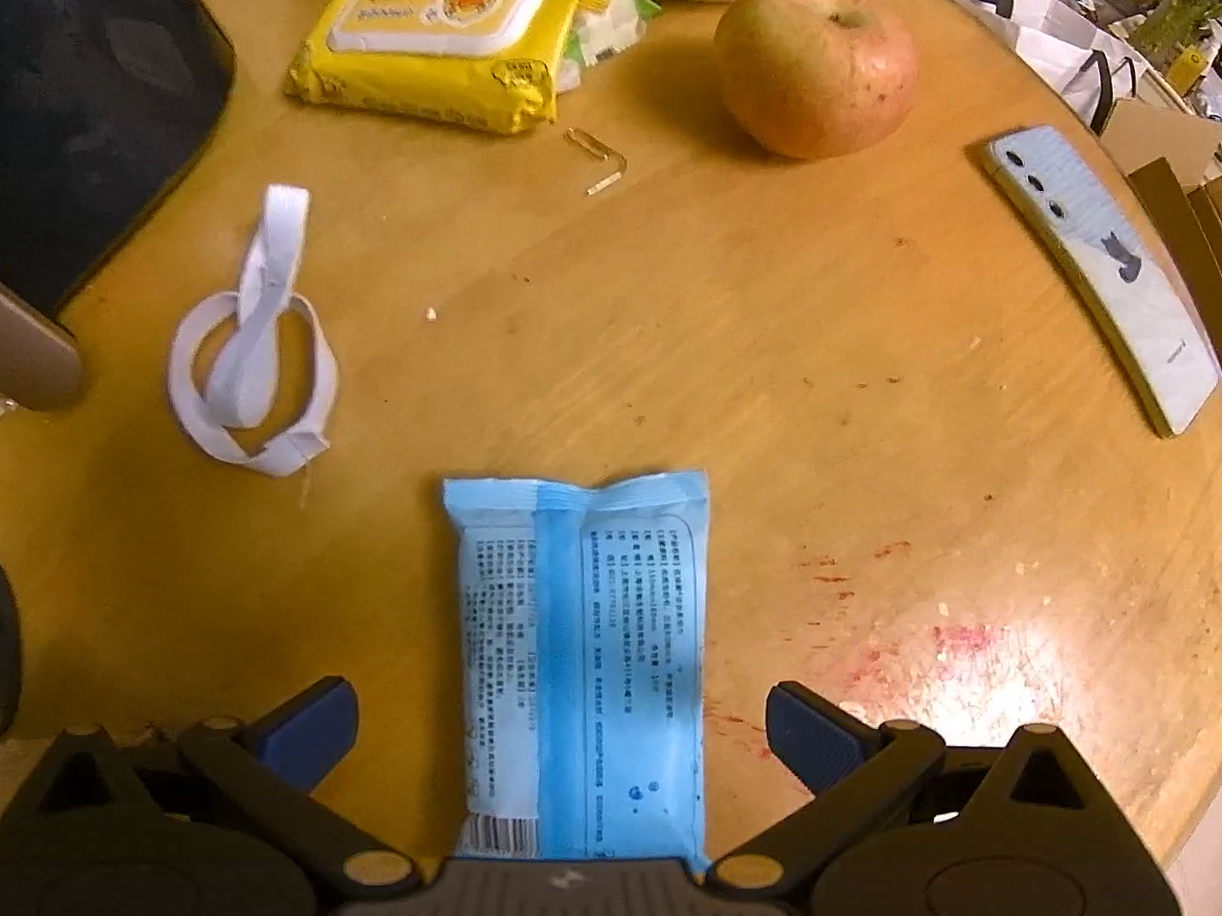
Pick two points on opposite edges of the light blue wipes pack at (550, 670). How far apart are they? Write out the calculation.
Actual span ≈ 6.5 cm
Opposite edges: (463, 670), (700, 670)
Span in pixels = 700 − 463 = 237 px
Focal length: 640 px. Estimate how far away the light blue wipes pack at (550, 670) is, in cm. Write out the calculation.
Distance from the camera = focal length × actual span / span in pixels = 640 × 6.5 / 237 = 17.6 cm
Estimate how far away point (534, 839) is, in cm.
15.8
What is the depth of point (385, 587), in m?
0.195
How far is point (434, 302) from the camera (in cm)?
20.8
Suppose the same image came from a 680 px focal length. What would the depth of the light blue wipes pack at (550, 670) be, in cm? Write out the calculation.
Distance from the camera = focal length × actual span / span in pixels = 680 × 6.5 / 237 = 18.6 cm
